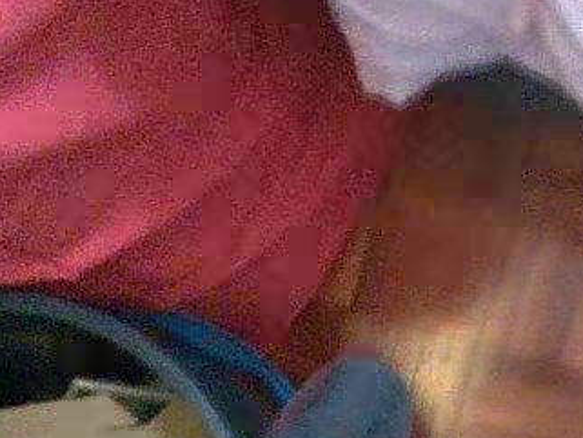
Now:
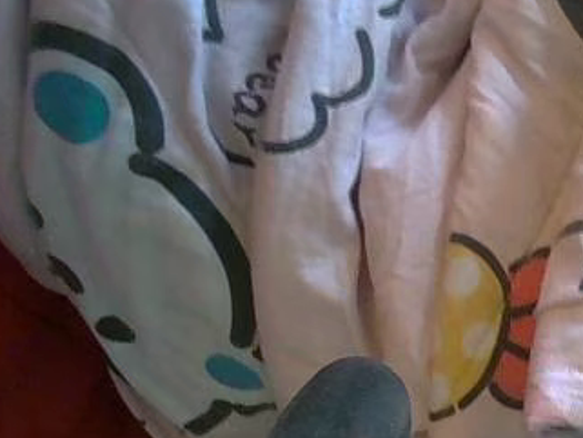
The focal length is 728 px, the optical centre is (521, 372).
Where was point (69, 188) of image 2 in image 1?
out of view
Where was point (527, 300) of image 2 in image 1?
out of view
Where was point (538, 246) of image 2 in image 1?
out of view
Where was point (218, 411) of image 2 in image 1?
out of view
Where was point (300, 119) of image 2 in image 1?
out of view
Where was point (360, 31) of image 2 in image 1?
out of view
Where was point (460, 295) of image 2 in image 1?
out of view
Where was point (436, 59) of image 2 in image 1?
out of view
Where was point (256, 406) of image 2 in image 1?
out of view
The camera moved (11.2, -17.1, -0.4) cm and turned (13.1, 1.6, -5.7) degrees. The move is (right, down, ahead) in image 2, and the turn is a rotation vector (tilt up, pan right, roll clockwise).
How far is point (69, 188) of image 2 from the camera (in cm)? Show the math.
Match in image 1: out of view, so can't triangulate
Estimated depth ≈ 27.5 cm
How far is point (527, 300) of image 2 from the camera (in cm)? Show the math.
Match in image 1: out of view, so can't triangulate
Estimated depth ≈ 24.2 cm
